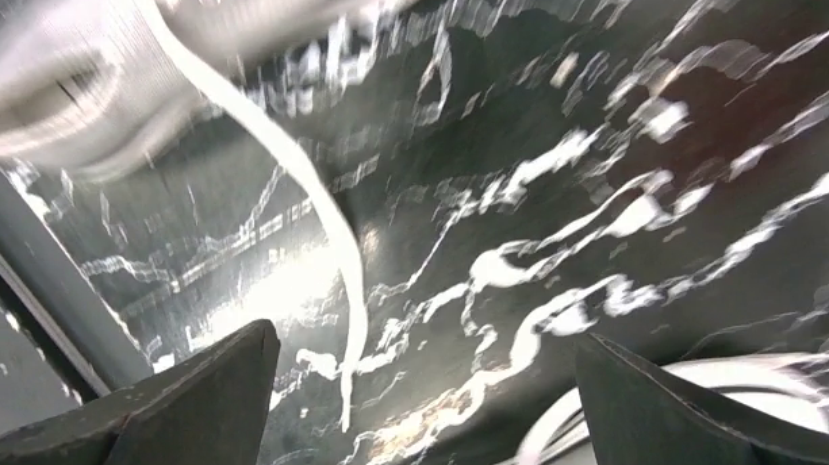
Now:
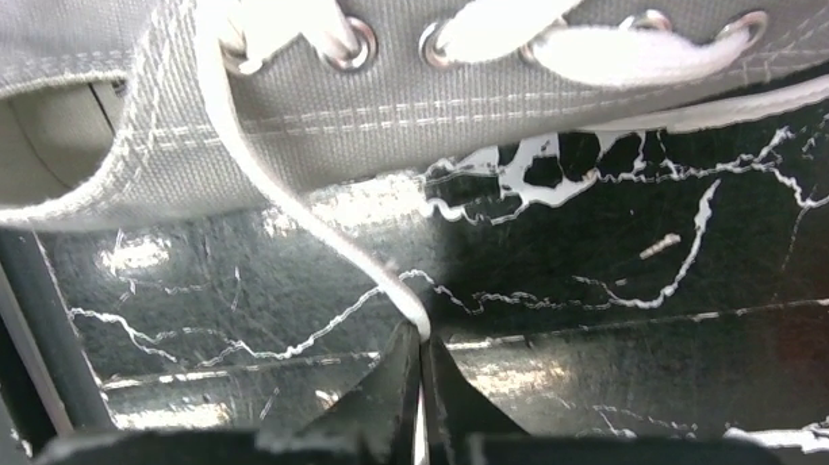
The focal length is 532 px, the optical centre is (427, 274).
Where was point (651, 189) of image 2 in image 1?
[404, 55]
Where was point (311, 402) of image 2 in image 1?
[267, 261]
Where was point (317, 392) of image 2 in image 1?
[269, 252]
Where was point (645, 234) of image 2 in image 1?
[412, 78]
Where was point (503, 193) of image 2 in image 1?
[329, 84]
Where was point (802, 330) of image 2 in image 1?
[514, 101]
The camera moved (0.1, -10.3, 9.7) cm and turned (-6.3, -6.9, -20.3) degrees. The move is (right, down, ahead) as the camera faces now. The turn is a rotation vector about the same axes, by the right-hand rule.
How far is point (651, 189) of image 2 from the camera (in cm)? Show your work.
In image 1: (404, 55)
Lens distortion: small
Corrected for the turn = (404, 55) rotated by (6.3, 6.9, 20.3) degrees = (561, -1)
Disparity in y = -1 - 189 = -190 px
Pixels from centre = -1 - 274 = -275 px
Depth = (focal length * move down - pixels from centre * move ahead) / disparity = (532 * (-10.3) - (-275) * 9.7) / (-190) = (-5479.6 - (-2667.5)) / (-190) = -2812.1 / (-190) = 14.8 cm
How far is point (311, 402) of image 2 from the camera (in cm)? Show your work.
In image 1: (267, 261)
Lens distortion: small
Corrected for the turn = (267, 261) rotated by (6.3, 6.9, 20.3) degrees = (356, 161)
Disparity in y = 161 - 402 = -241 px
Pixels from centre = 161 - 274 = -113 px
Depth = (focal length * move down - pixels from centre * move ahead) / disparity = (532 * (-10.3) - (-113) * 9.7) / (-241) = (-5479.6 - (-1096.1)) / (-241) = -4383.5 / (-241) = 18.2 cm
